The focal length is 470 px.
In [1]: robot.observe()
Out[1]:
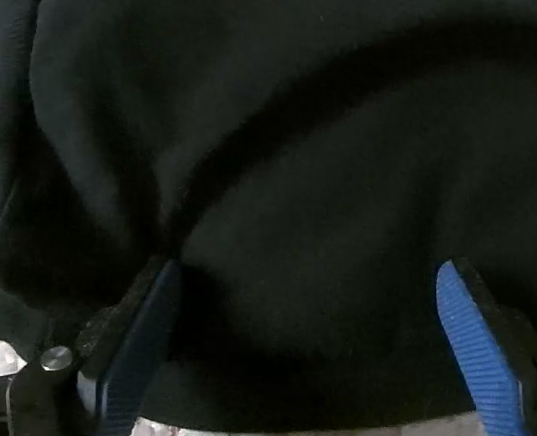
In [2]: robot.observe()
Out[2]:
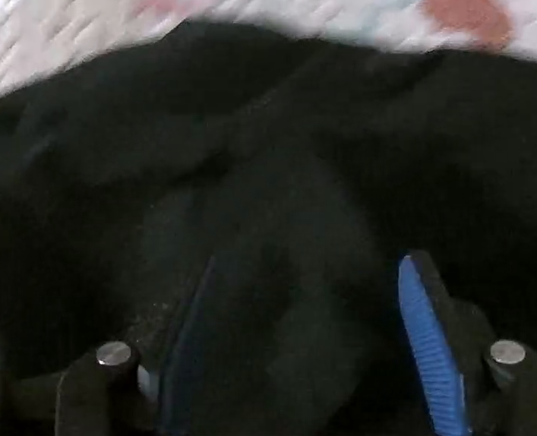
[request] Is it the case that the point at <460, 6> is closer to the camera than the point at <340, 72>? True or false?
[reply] False.
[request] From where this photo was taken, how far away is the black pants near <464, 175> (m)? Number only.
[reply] 0.187
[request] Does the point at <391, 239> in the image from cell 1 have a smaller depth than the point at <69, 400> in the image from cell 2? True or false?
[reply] False.
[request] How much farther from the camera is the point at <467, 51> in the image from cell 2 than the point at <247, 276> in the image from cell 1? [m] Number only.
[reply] 0.083
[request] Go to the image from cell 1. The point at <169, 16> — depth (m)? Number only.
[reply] 0.125
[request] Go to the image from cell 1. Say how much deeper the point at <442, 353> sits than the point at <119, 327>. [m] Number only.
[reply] 0.035
